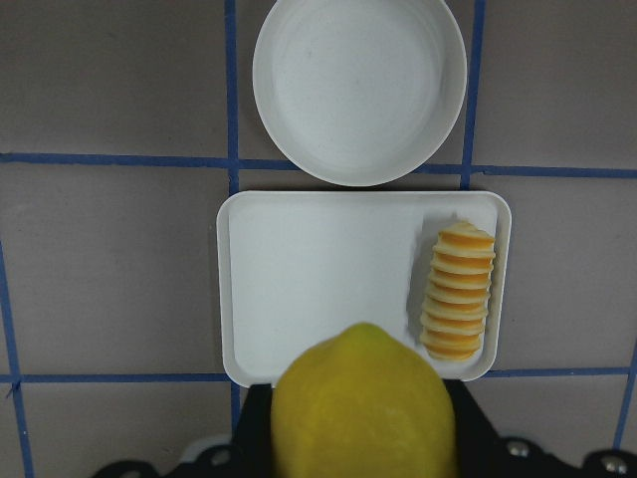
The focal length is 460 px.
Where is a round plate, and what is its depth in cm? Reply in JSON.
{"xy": [357, 90], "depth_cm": 44.6}
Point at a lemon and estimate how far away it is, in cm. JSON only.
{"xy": [363, 404], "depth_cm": 12.4}
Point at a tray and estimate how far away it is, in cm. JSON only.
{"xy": [319, 279], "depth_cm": 49.4}
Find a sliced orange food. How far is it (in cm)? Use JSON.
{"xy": [457, 292], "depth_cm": 46.4}
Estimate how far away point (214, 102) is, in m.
0.444
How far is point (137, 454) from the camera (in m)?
0.537
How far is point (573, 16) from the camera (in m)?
0.445
